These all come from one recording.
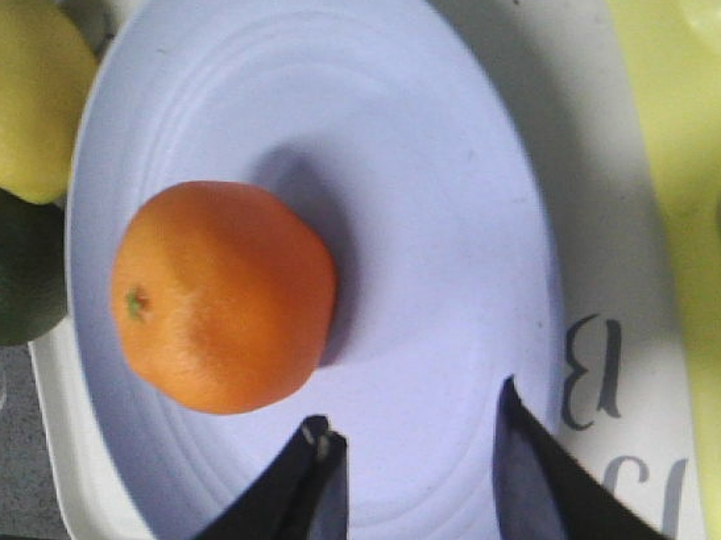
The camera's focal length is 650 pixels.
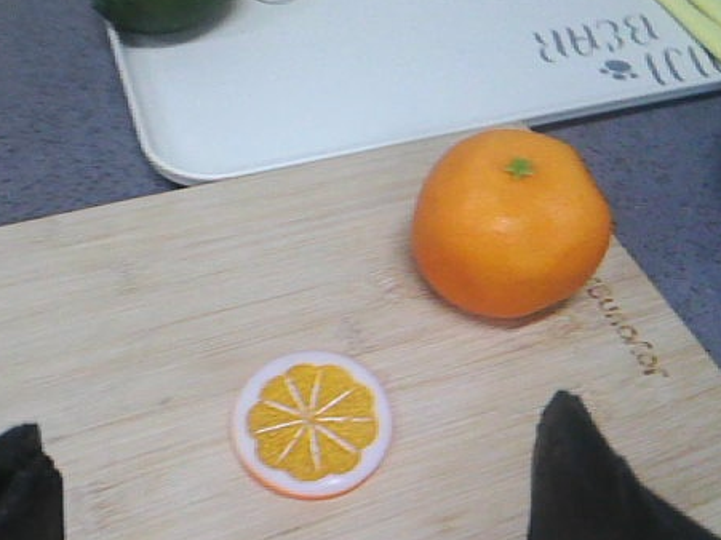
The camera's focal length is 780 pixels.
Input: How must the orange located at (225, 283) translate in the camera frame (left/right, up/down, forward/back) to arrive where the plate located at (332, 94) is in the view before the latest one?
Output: Right 2.5 cm, up 6.3 cm, forward 4.1 cm
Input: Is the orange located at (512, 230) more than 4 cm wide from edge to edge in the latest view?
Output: Yes
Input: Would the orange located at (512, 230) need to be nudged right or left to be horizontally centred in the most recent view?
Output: Left
